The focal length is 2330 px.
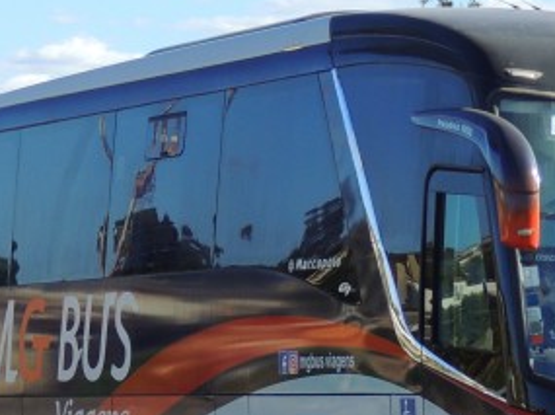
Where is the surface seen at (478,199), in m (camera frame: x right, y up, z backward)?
(1.14, 0.04, -13.19)

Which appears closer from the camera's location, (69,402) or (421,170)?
(421,170)

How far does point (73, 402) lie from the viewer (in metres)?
18.3

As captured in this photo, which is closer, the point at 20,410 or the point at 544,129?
the point at 544,129

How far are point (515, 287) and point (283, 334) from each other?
2.70 meters

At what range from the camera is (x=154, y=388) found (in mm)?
16923

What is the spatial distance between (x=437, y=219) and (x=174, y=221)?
12.0ft

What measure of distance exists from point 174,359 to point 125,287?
1.02m

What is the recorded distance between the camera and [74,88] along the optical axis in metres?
18.8

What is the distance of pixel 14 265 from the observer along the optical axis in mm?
19371

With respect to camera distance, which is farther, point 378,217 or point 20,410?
point 20,410

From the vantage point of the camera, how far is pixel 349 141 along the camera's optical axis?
14434 mm

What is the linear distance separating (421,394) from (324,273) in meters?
1.37

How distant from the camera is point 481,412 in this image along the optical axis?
42.6ft

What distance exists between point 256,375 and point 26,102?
198 inches

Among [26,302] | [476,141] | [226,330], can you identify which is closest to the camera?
[476,141]

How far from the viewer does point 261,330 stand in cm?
1544

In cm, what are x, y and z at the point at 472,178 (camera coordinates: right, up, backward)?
(111, 17, -1325)

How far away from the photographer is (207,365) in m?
16.1

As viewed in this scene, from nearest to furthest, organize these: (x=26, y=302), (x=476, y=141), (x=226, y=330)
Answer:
(x=476, y=141), (x=226, y=330), (x=26, y=302)

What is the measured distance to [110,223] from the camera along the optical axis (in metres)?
17.7

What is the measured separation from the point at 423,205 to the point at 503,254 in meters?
0.88

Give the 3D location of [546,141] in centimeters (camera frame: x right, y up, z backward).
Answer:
(152, 38, -1312)
